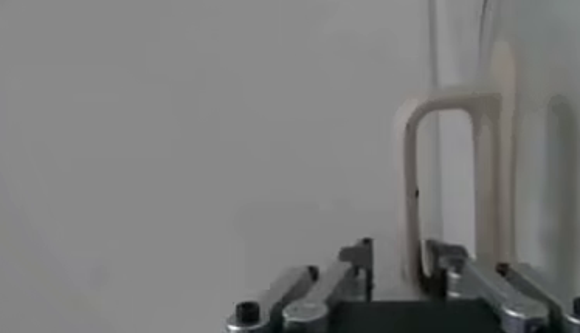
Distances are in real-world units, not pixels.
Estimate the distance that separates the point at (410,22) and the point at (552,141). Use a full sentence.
The distance of the point at (410,22) from the point at (552,141) is about 36.7 centimetres.
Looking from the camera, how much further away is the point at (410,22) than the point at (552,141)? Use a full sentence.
Along the optical axis, the point at (410,22) is offset behind the point at (552,141) by 33.5 centimetres.
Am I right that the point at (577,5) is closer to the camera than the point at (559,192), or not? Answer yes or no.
yes
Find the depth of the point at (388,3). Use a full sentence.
Along the camera's viewing axis, the point at (388,3) is 53.9 centimetres out.
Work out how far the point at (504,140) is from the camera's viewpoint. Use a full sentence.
The point at (504,140) has a depth from the camera of 19.3 centimetres.
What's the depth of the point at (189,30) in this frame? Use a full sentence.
From the viewpoint of this photo, the point at (189,30) is 57.7 centimetres away.
